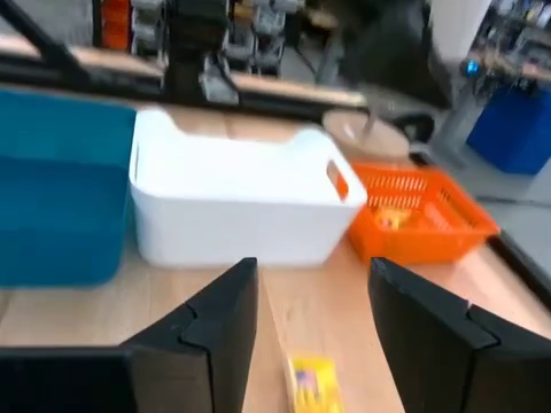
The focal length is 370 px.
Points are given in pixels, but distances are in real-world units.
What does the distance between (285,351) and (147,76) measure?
18.26 inches

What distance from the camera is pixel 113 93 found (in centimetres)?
51.3

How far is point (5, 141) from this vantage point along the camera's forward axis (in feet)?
1.17

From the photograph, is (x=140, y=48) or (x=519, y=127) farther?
(x=519, y=127)

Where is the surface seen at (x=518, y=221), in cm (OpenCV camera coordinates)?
(155.2, 9.9, 234.6)

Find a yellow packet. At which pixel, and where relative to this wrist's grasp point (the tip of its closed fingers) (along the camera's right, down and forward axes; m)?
(310, 384), offset (0.012, 0.097, 0.131)

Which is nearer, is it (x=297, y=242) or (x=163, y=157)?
(x=297, y=242)

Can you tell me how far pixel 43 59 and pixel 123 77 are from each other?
0.11 meters

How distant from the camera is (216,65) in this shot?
57.0 centimetres

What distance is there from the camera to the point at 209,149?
0.40m

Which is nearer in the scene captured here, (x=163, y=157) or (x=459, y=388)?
(x=459, y=388)

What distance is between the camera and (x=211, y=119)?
1.783 ft

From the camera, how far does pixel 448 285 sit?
379 mm

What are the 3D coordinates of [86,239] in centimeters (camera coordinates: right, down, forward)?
(-12.4, 2.1, 24.3)

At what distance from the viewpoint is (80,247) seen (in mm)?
246

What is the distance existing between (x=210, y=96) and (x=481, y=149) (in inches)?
122.76

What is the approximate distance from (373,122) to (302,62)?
3.13 m

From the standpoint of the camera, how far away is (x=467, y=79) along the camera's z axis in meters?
2.85
